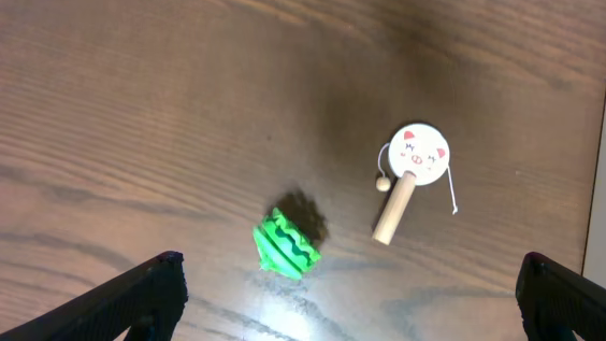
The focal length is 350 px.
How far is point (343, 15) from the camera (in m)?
0.32
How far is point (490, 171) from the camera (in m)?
0.30
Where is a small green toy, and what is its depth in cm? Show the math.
Pixel: (290, 256)
Edge pixels: (258, 226), (304, 272)
Size in pixels = sqrt((304 - 258)**2 + (272 - 226)**2) = 65 px
Actual size ~ 4.7 cm
Distance from the camera = focal length * actual size / size in pixels = 350 * 4.7 / 65 = 25.3 cm
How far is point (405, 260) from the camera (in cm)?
28.5
